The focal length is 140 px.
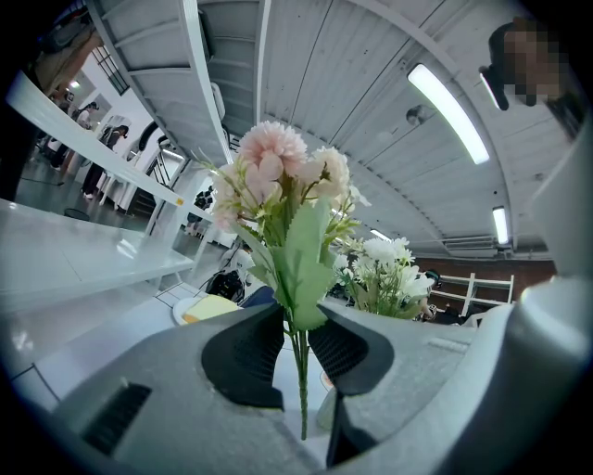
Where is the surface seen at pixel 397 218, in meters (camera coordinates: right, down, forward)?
(2.627, -0.390, 3.139)

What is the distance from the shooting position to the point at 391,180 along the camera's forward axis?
7.323 ft

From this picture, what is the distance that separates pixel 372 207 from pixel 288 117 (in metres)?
2.782

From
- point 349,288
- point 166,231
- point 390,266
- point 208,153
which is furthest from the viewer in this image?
point 166,231

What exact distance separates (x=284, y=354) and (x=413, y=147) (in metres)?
2.514

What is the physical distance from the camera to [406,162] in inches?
67.84

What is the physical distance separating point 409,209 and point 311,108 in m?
2.647

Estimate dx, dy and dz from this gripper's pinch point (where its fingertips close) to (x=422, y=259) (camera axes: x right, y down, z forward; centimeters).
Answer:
(444.1, 85.8, 381.2)

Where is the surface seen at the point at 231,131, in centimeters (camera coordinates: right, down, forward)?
(-65.7, -103.5, 115.3)

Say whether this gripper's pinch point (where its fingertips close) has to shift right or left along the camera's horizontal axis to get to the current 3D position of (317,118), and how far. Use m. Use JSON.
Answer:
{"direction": "right", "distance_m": 0.308}

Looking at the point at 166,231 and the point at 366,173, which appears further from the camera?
the point at 366,173

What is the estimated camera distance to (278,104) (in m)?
1.677

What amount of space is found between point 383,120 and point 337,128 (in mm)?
675

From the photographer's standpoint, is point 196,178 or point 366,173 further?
point 366,173

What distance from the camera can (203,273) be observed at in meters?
2.622

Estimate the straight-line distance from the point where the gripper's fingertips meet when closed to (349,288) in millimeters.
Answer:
189

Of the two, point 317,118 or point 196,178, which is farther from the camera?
point 317,118

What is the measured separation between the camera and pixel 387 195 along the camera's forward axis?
2363 millimetres

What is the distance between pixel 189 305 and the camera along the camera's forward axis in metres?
0.281

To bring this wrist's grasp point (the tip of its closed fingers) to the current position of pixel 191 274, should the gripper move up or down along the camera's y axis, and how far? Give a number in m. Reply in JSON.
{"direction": "down", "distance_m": 0.324}

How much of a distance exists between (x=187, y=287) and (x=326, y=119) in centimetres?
241.3

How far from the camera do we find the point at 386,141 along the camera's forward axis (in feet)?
4.367

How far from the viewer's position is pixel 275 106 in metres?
1.723

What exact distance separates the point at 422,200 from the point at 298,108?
2839 millimetres

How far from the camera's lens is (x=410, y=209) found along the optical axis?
2.465m

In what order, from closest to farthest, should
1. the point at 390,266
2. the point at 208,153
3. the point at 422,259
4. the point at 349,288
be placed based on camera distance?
the point at 390,266
the point at 349,288
the point at 208,153
the point at 422,259

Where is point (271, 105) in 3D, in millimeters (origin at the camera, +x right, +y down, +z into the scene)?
(-380, -2012, 1718)
